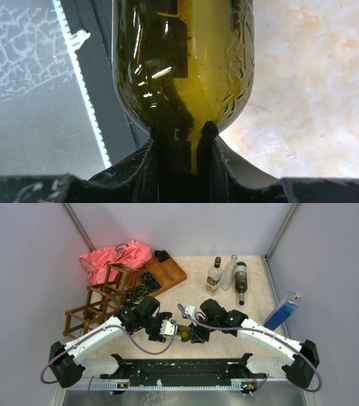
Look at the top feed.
Report the depth value at the spot at pixel column 356, row 122.
Options: 0.491 meters | 0.226 meters | 0.333 meters
0.226 meters
Which is nearest the camera out of the spot at pixel column 348, row 26 and the spot at pixel column 131, row 89?
Options: the spot at pixel column 348, row 26 | the spot at pixel column 131, row 89
the spot at pixel column 131, row 89
Depth to the shoulder located at column 180, row 58, please.
Options: 0.096 meters | 0.199 meters | 0.412 meters
0.096 meters
Report the depth value at the spot at pixel column 64, row 12.
Options: 0.735 meters | 0.339 meters
0.339 meters
distance camera the spot at pixel column 189, row 132
Options: 0.105 meters | 0.218 meters
0.105 meters
How far from the camera would you say the spot at pixel column 176, row 99 is?
Options: 0.061 meters | 0.100 meters
0.100 meters
depth from camera for the spot at pixel column 165, row 24
Options: 0.094 meters | 0.043 meters
0.094 meters
From the spot at pixel column 131, row 89, how far is the shoulder located at column 180, row 58?
Options: 0.062 meters | 0.136 meters | 0.029 meters | 0.298 meters
0.029 meters
